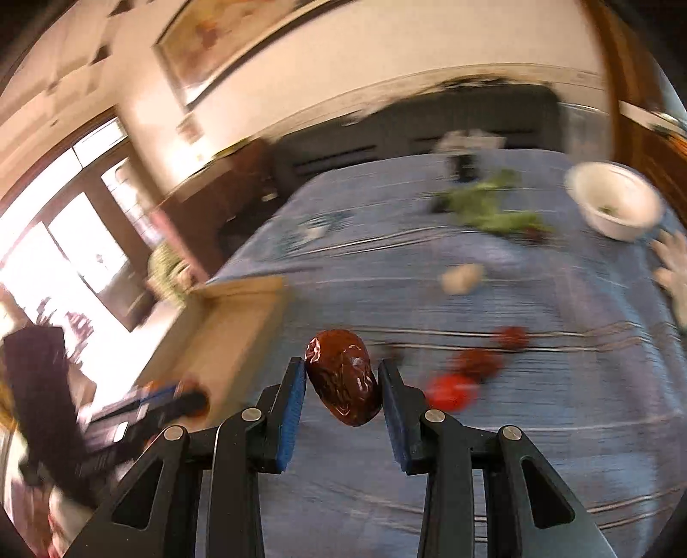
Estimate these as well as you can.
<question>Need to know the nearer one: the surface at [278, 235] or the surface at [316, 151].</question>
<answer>Going with the surface at [278, 235].</answer>
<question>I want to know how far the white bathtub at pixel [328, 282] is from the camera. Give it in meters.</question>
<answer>I don't see a white bathtub.</answer>
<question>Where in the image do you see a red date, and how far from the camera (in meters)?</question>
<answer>[344, 377], 0.104 m</answer>
